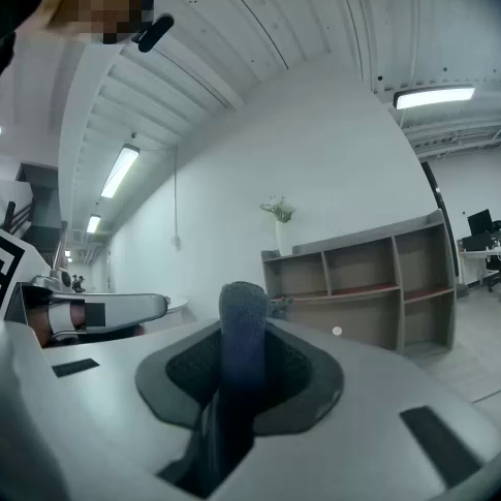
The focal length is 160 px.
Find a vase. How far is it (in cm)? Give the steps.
Location: (282, 231)
Endpoints: (281, 222), (286, 255)
Size in pixels = sqrt((286 - 281)^2 + (255 - 222)^2) = 33 px
Actual size ≈ 17.0 cm
Depth = focal length * actual size / size in pixels = 160 * 17.0 / 33 = 82.4 cm
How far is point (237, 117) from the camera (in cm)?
121.4
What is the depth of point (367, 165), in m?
0.659
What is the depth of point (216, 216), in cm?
122.6
